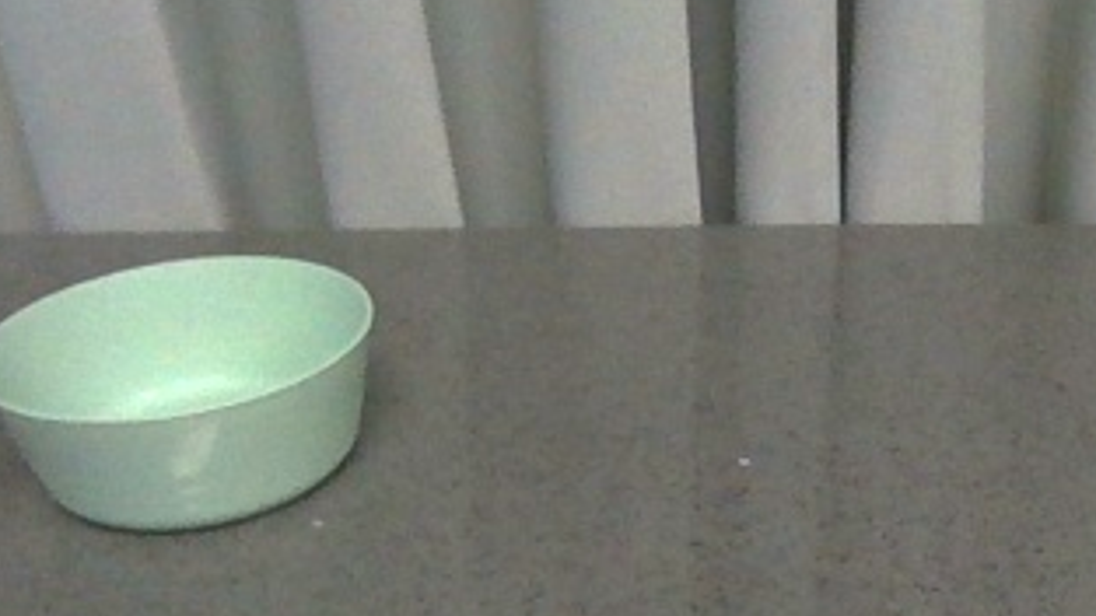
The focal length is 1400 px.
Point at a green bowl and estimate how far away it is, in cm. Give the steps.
Pixel: (131, 435)
Edge pixels: (12, 428), (366, 358)
Apparent size = √((366 - 12)² + (428 - 358)²) = 361 px
Actual size ≈ 9.8 cm
Depth = focal length · actual size / apparent size = 1400 · 9.8 / 361 = 38.0 cm
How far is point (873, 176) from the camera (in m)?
0.607
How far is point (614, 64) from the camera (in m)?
0.576
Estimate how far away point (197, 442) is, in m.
0.382
